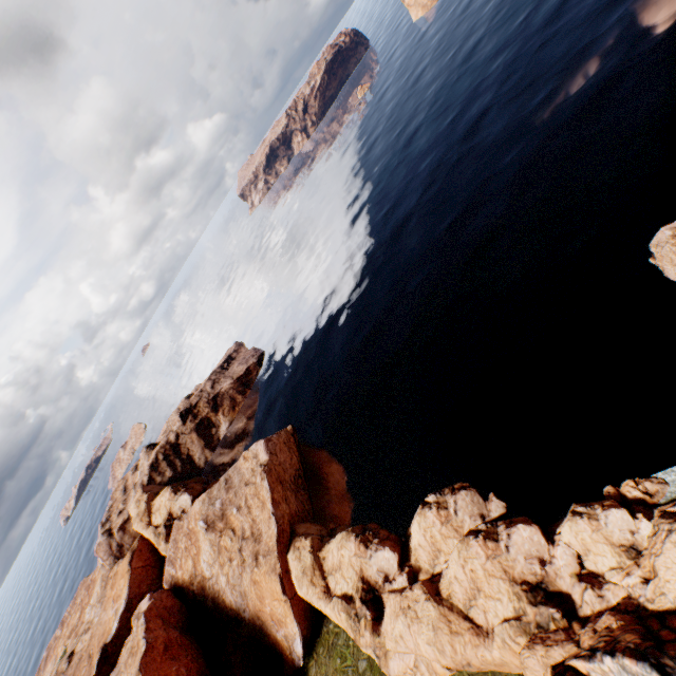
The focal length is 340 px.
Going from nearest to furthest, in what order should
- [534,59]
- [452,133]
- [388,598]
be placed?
[388,598], [534,59], [452,133]

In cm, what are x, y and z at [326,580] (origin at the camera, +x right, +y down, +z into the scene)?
(-100, 2193, 3058)

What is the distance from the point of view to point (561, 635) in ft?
57.5

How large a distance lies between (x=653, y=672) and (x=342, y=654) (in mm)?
24028

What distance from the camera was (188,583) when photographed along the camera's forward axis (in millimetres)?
46531

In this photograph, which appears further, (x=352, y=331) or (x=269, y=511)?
(x=352, y=331)

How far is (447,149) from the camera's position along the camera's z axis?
58.2m

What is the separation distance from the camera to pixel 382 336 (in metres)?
47.6

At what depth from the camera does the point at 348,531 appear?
104ft

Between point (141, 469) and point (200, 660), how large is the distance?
48.3m

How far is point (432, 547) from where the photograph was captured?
2739 cm

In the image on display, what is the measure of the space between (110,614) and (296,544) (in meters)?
43.6

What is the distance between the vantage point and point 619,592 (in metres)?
17.8

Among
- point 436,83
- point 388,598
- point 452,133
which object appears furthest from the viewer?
point 436,83

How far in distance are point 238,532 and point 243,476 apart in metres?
6.49

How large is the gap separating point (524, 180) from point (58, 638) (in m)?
118

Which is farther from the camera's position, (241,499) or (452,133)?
(452,133)

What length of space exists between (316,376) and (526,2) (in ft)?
254

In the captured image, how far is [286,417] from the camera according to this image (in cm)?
5716

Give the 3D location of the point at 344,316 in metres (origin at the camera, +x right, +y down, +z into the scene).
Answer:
(1.18, -3.73, 58.25)

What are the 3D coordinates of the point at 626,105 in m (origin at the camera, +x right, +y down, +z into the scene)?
(29.65, -23.90, 34.69)

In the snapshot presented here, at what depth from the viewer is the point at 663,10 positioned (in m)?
36.8
